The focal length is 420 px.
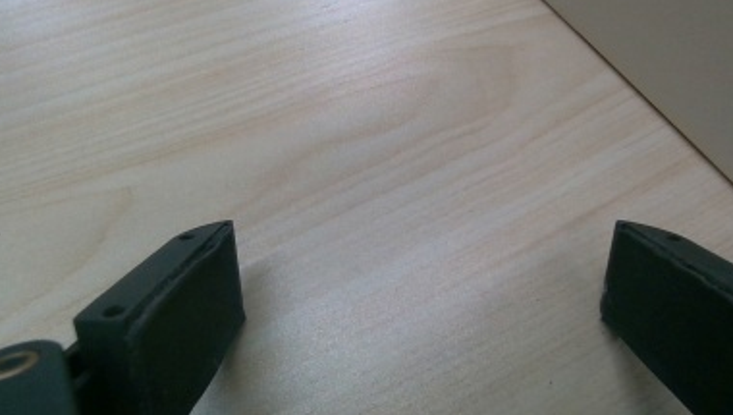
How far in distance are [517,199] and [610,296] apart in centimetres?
5.3

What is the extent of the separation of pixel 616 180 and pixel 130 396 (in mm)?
157

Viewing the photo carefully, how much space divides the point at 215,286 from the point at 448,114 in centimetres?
11.4

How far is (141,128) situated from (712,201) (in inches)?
8.41

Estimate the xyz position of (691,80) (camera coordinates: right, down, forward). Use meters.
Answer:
(0.117, -0.046, 0.147)

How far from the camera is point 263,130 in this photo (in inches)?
6.43

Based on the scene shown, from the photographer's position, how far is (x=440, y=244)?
13.8cm

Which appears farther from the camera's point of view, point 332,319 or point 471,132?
point 471,132

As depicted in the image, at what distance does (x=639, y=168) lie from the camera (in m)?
0.151

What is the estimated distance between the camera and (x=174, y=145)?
161 mm

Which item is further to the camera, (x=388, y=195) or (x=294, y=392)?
(x=388, y=195)

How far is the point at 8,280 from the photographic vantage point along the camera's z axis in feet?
0.451

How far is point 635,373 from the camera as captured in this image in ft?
0.380

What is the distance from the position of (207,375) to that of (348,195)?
80mm

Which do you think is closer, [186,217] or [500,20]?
[186,217]

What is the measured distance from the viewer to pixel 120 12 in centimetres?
19.9

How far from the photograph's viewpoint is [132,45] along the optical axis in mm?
188

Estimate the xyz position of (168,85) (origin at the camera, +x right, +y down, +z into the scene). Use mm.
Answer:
(-82, -50, 176)

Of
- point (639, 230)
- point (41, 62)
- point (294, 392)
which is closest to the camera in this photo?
point (639, 230)

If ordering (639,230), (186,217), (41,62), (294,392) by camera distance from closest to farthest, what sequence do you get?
(639,230), (294,392), (186,217), (41,62)

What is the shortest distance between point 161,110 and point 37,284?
7.6 cm

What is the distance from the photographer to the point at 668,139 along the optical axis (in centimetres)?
15.7

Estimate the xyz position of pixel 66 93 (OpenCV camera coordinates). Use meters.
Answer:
(-0.124, -0.047, 0.176)
